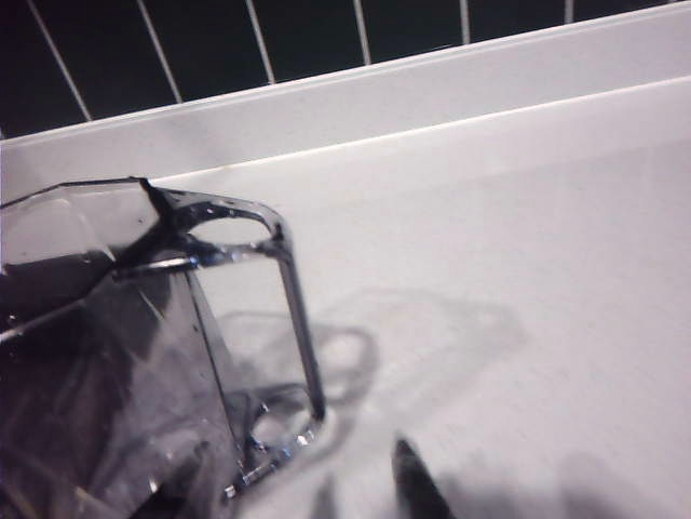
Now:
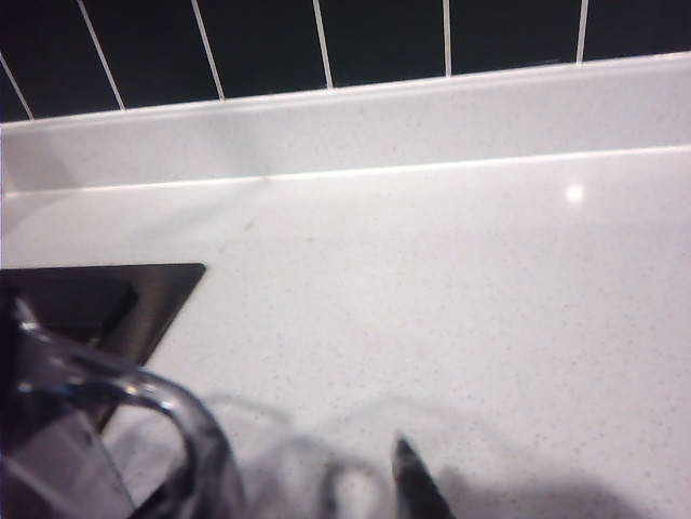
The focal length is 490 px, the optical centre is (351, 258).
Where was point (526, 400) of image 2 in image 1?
[455, 274]
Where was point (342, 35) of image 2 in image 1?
[278, 38]
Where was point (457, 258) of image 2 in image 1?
[395, 200]
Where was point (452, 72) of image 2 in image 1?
[371, 62]
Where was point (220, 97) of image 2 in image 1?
[178, 102]
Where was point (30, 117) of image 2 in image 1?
[3, 137]
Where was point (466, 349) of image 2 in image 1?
[411, 254]
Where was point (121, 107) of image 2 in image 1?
[88, 119]
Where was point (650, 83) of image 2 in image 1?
[521, 55]
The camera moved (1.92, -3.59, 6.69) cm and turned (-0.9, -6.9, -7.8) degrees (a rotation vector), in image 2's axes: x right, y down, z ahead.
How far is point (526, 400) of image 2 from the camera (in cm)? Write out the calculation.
Match in image 1: (455, 274)
Lens distortion: small
With the camera's turn undone = (455, 274) rotated by (0.9, 6.9, 7.8) degrees = (516, 285)
Disparity in y = 285 - 400 = -115 px
Pixels from centre = 285 - 258 = 27 px
Depth = (focal length * move down - pixels from centre * move ahead) / disparity = (490 * (-3.59) - 27 * 6.69) / (-115) = (-1759.1 - 180.63) / (-115) = -1939.73 / (-115) = 16.9 cm
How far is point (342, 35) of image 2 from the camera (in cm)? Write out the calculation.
Match in image 1: (278, 38)
Lens distortion: small
With the camera's turn undone = (278, 38) rotated by (0.9, 6.9, 7.8) degrees = (368, 26)
Disparity in x = 368 - 342 = 26 px
Pixels from centre = 368 - 351 = 17 px
Depth = (focal length * move right - pixels from centre * move ahead) / disparity = (490 * 1.92 - 17 * 6.69) / 26 = (940.8 - 113.73) / 26 = 827.07 / 26 = 31.8 cm
